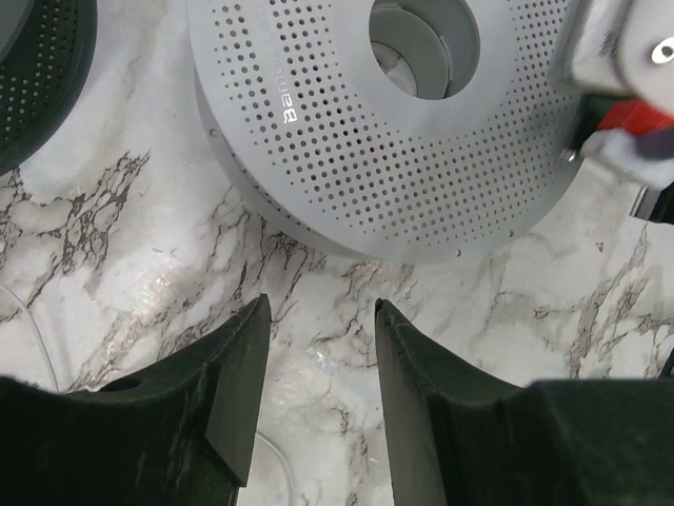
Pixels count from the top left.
(1) I'd like the distance from the camera to the spot at pixel [33, 116]. Measure in centimeters. Round it. Digits only.
Solution: 19
(2) Estimate the distance from the camera to the spot at pixel [60, 51]. Measure in centimeters. Round it. Digits only.
Solution: 19
(3) depth from camera for the spot at pixel [127, 197]
Measure in centimeters. Round it. Digits only.
Solution: 21
(4) Estimate the distance from the camera to the spot at pixel [304, 291]. Measure in centimeters. Round it. Digits only.
Solution: 23
(5) Is it the case that the spot at pixel [375, 235] is closer to the camera than the spot at pixel [271, 479]?
Solution: Yes.
(6) Estimate how far the spot at pixel [375, 235] lies from the spot at pixel [271, 479] in the physical scene. Measure in centimeters. Round it. Digits only.
Solution: 16
(7) What's the z-distance of the spot at pixel [241, 90] from the camera, in centimeters? Round it. Digits only.
Solution: 15
(8) What is the Euclidean distance between the spot at pixel [33, 116] and the spot at pixel [60, 51], in centimeters? Round it. Digits only.
Solution: 3
